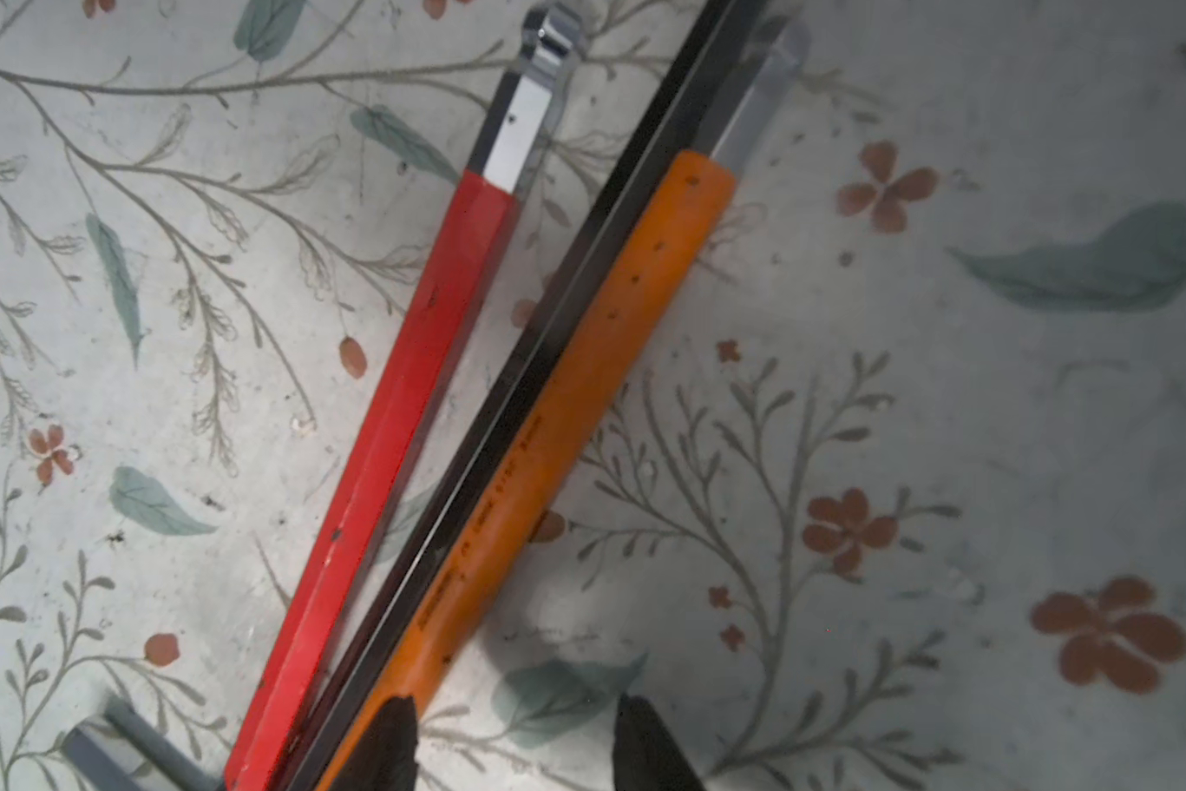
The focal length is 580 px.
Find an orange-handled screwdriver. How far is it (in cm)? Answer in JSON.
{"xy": [694, 194], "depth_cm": 8.8}
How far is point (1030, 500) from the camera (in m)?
0.086
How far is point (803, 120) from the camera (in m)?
0.091
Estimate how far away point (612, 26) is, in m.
0.099
